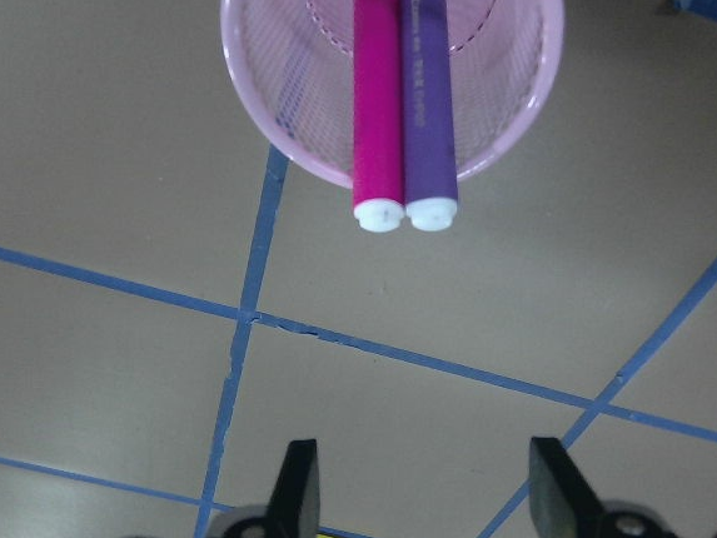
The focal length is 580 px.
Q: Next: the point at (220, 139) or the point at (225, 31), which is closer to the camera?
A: The point at (225, 31)
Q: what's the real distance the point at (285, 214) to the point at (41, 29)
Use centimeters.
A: ~13.7 centimeters
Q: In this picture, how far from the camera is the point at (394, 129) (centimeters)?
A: ~16.1 centimeters
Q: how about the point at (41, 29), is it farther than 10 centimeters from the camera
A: Yes
